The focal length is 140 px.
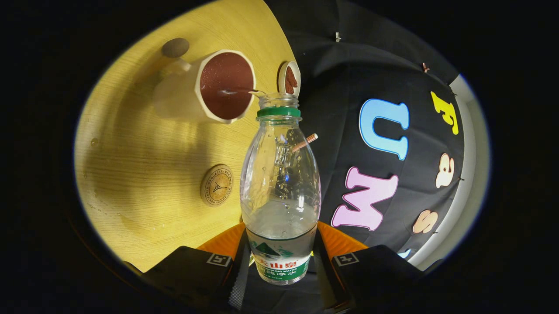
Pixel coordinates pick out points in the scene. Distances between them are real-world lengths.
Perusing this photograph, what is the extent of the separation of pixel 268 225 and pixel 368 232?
740mm

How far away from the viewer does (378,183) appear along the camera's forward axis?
549 mm

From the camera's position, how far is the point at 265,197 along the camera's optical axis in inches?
3.63

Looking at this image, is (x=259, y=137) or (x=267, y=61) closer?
(x=259, y=137)

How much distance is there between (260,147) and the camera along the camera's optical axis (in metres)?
0.10

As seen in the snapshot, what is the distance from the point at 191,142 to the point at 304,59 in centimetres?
83.8

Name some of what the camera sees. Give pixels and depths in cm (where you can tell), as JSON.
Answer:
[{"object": "water bottle", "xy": [279, 192]}, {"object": "tabletop", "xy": [144, 165]}, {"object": "cup", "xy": [220, 87]}, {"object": "round wooden coaster", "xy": [216, 185], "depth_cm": 28.4}]

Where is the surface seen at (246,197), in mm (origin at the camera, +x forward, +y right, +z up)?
(96, -26, -28)

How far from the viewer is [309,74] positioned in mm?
636

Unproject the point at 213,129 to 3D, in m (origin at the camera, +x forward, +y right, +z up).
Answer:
(0.263, -0.146, 0.078)

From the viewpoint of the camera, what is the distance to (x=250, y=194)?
9.5 cm

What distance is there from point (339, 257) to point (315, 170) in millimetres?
73

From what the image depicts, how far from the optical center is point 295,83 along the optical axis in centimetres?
54.8

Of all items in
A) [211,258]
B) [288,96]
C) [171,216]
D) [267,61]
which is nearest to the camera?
[211,258]

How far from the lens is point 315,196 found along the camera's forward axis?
99 millimetres

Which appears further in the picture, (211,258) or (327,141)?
(327,141)

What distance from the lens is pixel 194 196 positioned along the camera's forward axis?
0.23m

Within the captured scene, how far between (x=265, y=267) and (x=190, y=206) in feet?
0.67
